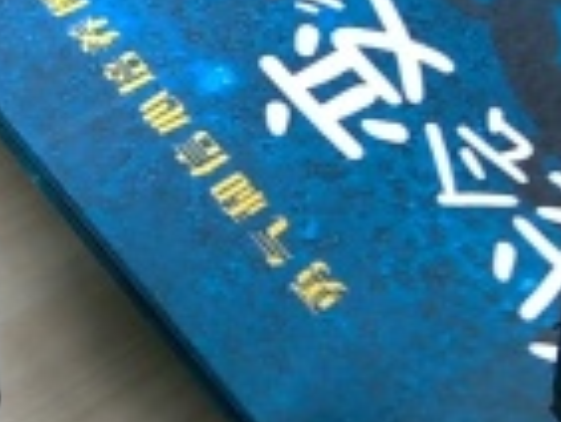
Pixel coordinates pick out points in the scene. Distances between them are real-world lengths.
The straight-line distance between the point at column 157, row 396 and the point at column 399, row 292 is 5.1 cm.
The point at column 157, row 356 lies at roughly 16.1 cm from the camera.
The point at column 491, row 133 has a depth from the camera of 15.9 cm.
As for the point at column 503, row 105 and the point at column 399, row 292, the farther away is the point at column 503, row 105.
The Euclidean distance from the point at column 85, row 9 to the point at column 383, row 129 measures 5.5 cm.
